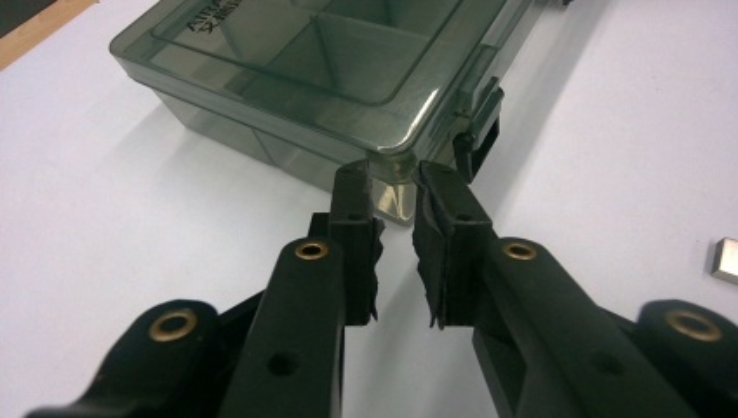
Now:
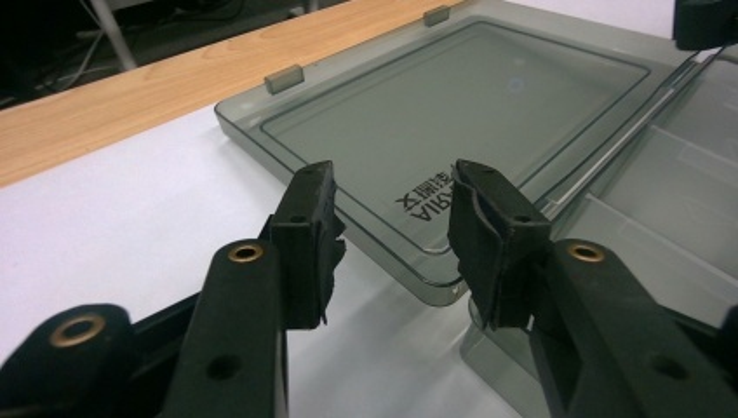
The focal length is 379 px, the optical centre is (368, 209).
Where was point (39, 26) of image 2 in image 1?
out of view
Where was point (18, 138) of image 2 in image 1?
out of view
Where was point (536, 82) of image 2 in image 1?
out of view
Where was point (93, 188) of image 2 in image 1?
out of view
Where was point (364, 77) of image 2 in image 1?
out of view
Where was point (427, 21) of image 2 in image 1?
out of view
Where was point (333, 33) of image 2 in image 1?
out of view
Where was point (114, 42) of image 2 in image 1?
out of view
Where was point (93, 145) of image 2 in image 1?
out of view
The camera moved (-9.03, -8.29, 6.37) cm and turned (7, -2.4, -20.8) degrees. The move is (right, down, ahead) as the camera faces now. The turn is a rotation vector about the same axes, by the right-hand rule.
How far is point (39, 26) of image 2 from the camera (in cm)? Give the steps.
Same point in image 1: out of view, so can't triangulate
Depth ≈ 130.8 cm
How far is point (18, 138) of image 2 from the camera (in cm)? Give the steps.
Same point in image 1: out of view, so can't triangulate
Depth ≈ 20.7 cm
